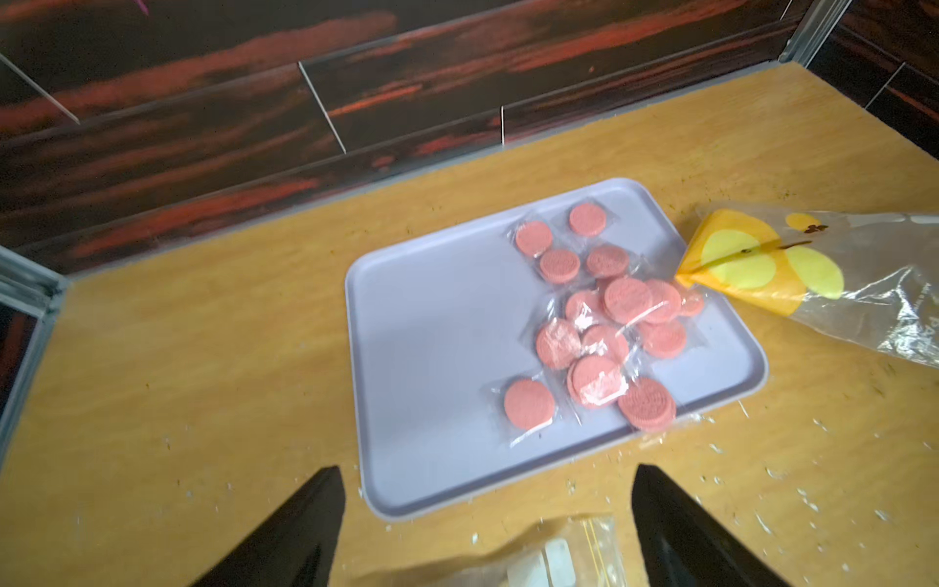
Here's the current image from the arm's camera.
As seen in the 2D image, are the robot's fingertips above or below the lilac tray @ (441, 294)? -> below
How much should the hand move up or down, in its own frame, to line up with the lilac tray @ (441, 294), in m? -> 0.078 m down
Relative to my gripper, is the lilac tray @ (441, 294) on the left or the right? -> left
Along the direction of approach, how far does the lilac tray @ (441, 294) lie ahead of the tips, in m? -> 0.271 m
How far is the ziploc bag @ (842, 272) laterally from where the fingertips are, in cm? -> 30.6 cm to the right
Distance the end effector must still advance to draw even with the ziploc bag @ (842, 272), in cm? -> 19.4 cm
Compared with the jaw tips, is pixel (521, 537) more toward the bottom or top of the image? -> bottom
